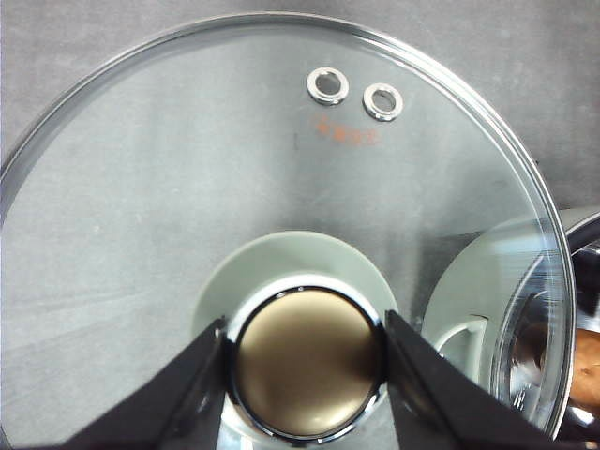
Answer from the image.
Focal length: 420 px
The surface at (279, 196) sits 39.5cm from the camera.
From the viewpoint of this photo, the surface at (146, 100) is 39.5cm away.
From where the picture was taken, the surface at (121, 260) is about 37.5cm away.
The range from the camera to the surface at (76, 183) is 38.0cm.
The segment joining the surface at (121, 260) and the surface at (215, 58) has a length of 20.5cm.
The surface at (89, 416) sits 35.7cm from the camera.
